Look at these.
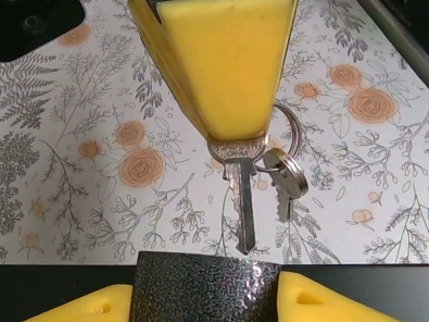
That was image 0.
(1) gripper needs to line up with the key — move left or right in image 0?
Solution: Right.
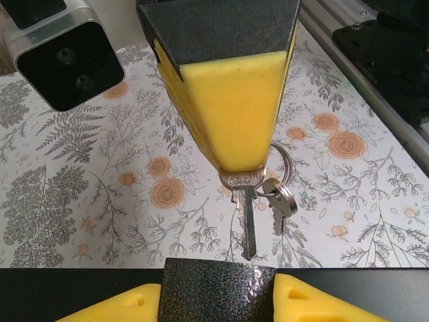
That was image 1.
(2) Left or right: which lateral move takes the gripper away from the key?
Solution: Left.
